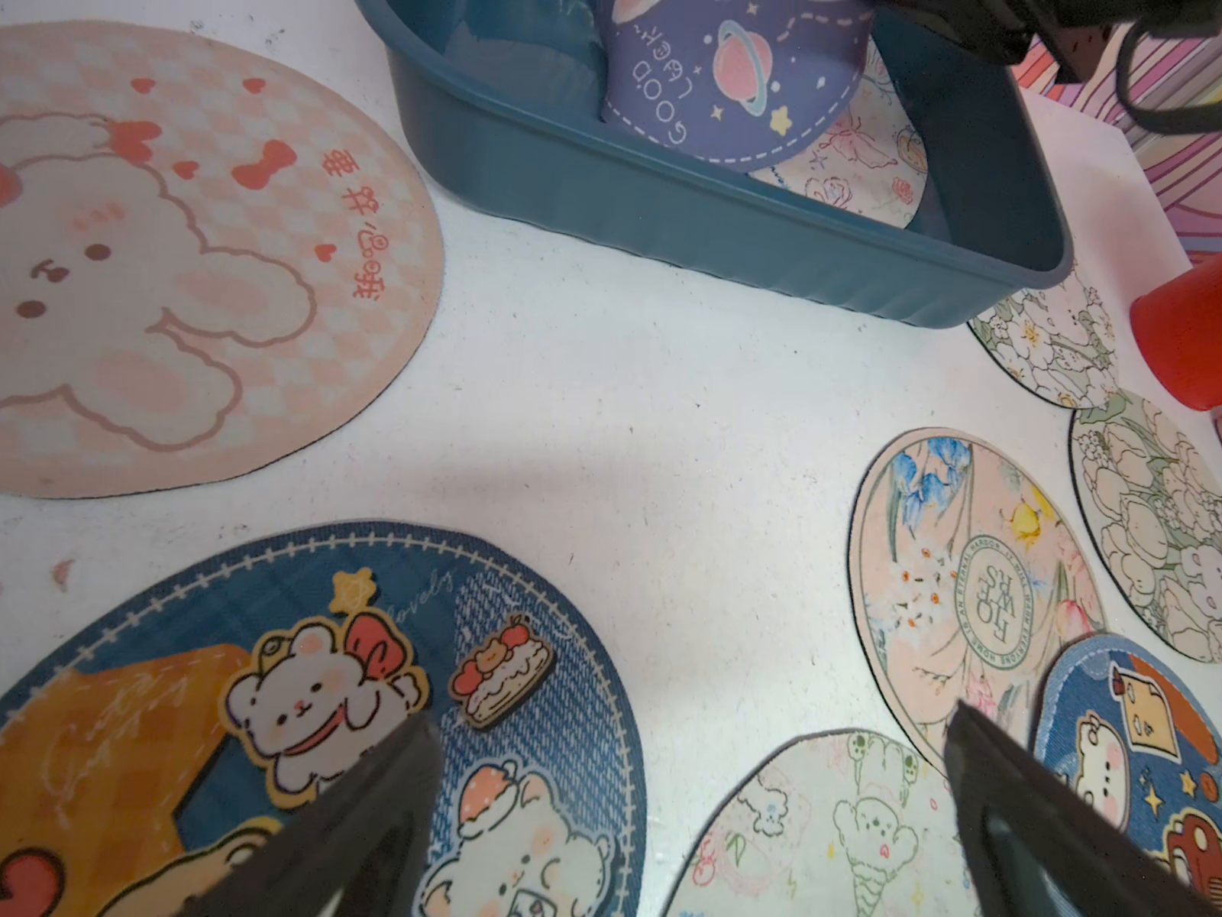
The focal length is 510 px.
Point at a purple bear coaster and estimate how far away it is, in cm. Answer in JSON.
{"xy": [732, 78], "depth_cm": 26.5}
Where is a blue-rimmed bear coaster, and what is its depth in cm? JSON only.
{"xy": [213, 701], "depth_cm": 14.4}
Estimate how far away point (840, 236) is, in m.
0.225
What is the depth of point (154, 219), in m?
0.179
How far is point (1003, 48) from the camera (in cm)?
20.6
